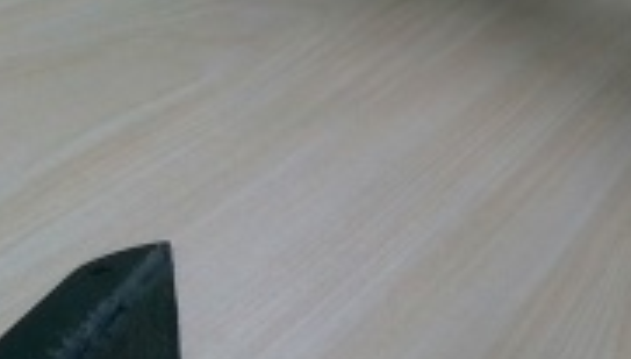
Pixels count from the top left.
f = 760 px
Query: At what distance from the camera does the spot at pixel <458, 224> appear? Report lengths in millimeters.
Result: Around 225 millimeters
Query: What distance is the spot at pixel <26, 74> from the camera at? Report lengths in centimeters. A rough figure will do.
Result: Around 23 centimeters
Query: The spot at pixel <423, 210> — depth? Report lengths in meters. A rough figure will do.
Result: Around 0.23 meters
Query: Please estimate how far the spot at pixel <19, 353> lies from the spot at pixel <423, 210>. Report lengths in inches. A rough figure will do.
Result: Around 7 inches
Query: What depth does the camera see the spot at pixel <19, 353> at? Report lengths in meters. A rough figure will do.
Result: Around 0.07 meters
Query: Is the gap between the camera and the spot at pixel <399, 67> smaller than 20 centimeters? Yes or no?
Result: No
